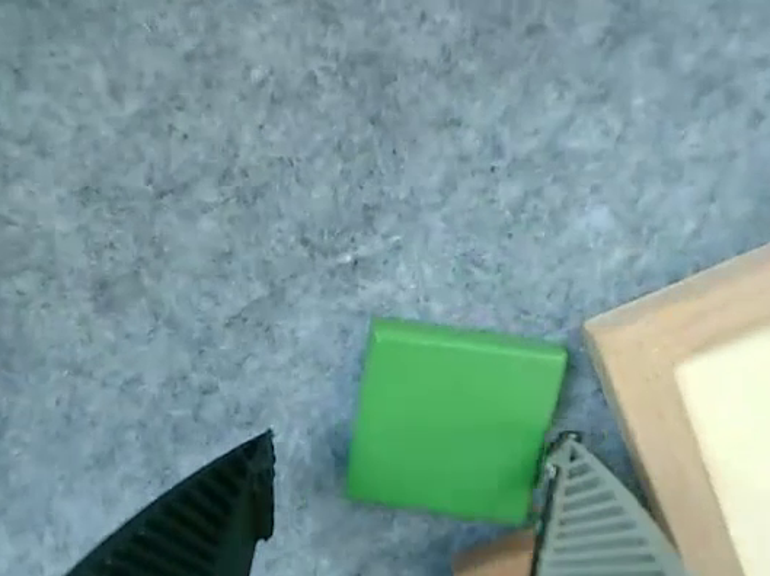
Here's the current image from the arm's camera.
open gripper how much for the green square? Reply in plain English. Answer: To grasp the green square, the gripper must open about 3.4 centimetres.
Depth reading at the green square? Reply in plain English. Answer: Seen from the camera, the green square lies at a depth of 12.2 centimetres.
